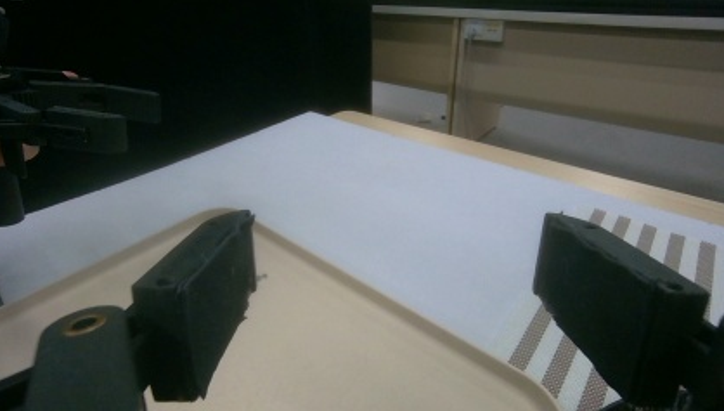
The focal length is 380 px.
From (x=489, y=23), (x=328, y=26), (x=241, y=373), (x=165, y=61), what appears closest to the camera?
(x=241, y=373)

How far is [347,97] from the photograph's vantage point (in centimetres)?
147.5

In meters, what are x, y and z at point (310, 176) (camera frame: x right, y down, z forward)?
(-0.067, -0.038, 0.492)

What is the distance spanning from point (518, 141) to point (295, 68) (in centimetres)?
139.9

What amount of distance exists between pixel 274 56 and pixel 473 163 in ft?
3.32

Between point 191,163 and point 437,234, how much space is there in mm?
357

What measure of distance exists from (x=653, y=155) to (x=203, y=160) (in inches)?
90.74

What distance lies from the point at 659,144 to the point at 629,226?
7.322 ft

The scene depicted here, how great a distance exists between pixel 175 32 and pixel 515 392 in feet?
3.85

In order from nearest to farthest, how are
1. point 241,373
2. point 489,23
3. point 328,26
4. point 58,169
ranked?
point 241,373, point 58,169, point 328,26, point 489,23

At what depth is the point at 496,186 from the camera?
458 millimetres

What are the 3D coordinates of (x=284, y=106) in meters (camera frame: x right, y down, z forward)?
(-0.284, -0.363, 1.383)

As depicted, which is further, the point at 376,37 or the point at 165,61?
the point at 376,37

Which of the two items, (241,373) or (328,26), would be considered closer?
(241,373)

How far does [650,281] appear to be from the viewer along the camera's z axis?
66mm

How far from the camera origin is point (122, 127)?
237 mm

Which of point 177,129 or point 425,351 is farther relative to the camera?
point 177,129

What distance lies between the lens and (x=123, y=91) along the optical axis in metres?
0.30

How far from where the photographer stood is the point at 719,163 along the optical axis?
1890mm

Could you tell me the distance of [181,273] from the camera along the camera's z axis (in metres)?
0.07

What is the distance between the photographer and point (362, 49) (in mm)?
1364

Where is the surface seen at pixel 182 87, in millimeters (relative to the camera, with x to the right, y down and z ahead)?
(-523, -343, 1088)

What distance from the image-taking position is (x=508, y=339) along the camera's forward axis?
0.901ft
